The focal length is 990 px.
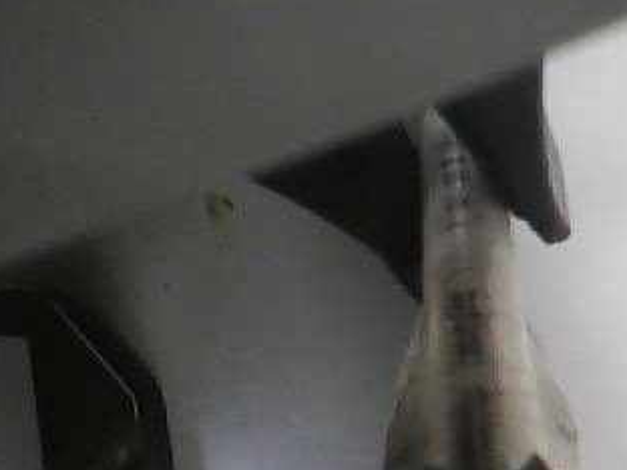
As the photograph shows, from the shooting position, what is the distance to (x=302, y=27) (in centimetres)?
12.0

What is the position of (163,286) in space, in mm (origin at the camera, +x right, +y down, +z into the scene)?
(-163, 56, 1125)

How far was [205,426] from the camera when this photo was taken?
3.549 ft

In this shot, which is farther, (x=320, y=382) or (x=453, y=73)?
(x=320, y=382)

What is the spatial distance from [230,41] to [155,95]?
0.014 meters

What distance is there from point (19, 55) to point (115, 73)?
0.011 metres

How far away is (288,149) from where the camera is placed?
0.143m

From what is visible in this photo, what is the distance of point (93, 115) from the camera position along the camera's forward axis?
0.433ft

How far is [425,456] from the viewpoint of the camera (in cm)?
13.9

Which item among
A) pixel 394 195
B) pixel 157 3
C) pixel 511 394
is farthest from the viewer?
pixel 394 195

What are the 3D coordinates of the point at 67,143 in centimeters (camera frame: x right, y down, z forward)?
(-3.2, -1.2, 13.7)

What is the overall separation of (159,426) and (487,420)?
94.4cm

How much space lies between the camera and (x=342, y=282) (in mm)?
1133

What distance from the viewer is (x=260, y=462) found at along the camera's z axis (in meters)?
1.075

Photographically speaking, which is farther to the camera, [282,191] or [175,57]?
[282,191]

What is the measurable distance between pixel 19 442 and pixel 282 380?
0.328 m

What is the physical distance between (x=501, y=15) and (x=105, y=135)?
0.055 m

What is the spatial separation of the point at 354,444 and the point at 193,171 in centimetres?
96.9

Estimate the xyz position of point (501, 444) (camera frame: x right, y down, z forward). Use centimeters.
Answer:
(2.5, 2.8, 13.2)

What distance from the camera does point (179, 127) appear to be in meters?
0.135

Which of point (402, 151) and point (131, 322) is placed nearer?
point (402, 151)

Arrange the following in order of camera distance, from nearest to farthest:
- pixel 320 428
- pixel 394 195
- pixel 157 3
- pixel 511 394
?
pixel 157 3
pixel 511 394
pixel 394 195
pixel 320 428

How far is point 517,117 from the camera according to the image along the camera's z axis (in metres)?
0.142
